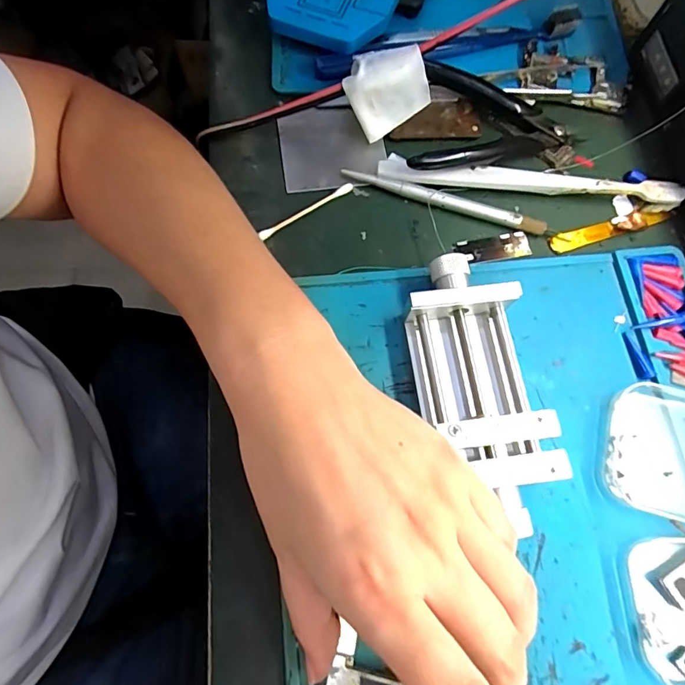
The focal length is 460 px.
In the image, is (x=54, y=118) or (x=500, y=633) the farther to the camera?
(x=54, y=118)

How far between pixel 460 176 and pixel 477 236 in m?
0.039

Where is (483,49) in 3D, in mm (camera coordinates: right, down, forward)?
(98, -205, 317)

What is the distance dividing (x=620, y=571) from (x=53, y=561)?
13.17 inches

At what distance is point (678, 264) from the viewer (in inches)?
10.68

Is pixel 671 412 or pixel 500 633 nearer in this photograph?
pixel 500 633

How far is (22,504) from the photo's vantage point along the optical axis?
0.287m

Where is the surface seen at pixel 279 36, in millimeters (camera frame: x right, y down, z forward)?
(-43, -209, 307)

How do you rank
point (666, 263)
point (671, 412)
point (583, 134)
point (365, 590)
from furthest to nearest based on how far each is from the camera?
point (583, 134) → point (666, 263) → point (671, 412) → point (365, 590)

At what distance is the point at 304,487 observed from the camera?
0.549 ft

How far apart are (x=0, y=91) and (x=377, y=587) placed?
0.917 ft

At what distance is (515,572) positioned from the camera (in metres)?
0.177

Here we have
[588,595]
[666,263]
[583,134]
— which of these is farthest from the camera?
[583,134]

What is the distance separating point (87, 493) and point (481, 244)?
33.5 centimetres

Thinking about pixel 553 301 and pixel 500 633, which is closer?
pixel 500 633

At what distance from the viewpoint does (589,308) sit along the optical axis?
0.268m

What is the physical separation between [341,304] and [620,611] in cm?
20.0

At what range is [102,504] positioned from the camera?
0.371 m

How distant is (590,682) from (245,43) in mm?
417

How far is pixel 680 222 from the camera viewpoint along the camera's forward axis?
289 mm

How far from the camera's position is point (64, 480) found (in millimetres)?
313

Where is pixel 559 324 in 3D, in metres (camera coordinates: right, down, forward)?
(0.124, -0.011, 0.266)

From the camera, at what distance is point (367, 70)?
262mm
